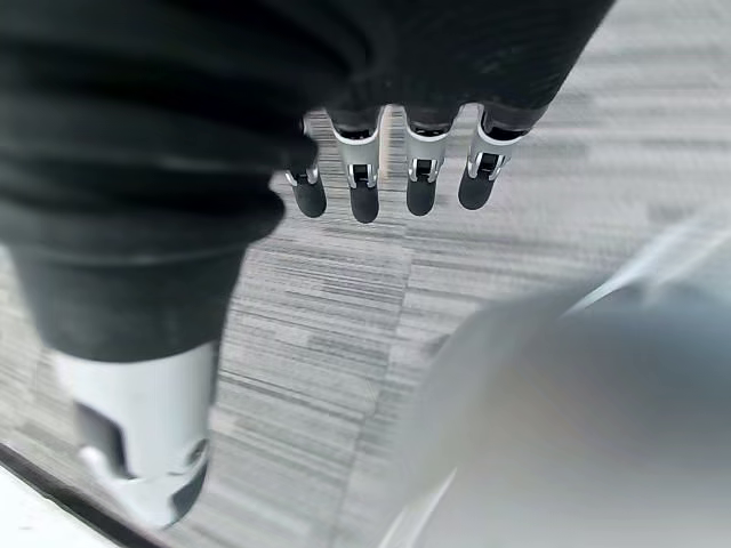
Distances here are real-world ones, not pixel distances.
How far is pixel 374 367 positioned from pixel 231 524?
0.39 m

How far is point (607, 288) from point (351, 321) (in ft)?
1.33

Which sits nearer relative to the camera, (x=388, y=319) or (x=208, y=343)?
(x=208, y=343)

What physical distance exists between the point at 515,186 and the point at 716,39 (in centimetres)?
39.7

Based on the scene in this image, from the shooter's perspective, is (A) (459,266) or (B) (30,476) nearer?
(A) (459,266)

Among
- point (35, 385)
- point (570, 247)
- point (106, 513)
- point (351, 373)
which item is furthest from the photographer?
point (35, 385)

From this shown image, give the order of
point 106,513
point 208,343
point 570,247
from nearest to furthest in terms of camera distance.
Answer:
1. point 208,343
2. point 570,247
3. point 106,513

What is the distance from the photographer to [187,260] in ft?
0.19

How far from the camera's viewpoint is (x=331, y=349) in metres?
0.67

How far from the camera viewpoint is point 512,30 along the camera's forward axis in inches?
2.49

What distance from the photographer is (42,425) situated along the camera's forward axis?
0.89 meters

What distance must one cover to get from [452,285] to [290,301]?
317 mm

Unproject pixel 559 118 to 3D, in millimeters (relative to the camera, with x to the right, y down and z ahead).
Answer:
(360, -295, 618)

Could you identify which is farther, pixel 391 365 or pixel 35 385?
pixel 35 385

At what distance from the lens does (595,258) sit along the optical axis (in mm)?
548

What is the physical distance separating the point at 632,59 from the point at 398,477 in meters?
0.80

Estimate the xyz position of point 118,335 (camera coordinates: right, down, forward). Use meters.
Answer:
(-0.036, 0.007, 0.057)

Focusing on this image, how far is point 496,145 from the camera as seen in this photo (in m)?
0.13

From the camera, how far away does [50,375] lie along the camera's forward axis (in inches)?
36.29

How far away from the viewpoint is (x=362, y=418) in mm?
625

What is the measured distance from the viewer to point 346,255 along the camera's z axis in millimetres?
704

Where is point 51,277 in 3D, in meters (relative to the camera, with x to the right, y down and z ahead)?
(-0.042, -0.002, 0.052)

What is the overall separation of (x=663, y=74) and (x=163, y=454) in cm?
84.4
